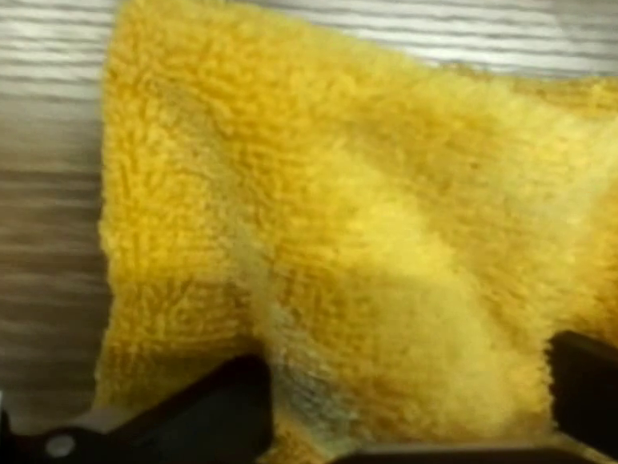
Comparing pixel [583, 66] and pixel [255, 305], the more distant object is pixel [583, 66].
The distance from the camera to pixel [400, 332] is 5 inches.
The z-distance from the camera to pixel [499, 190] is 5 inches.
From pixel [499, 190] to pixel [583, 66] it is 2 inches.
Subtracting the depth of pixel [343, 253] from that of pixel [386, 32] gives 1 inch.
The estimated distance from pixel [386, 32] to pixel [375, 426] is 4 inches.
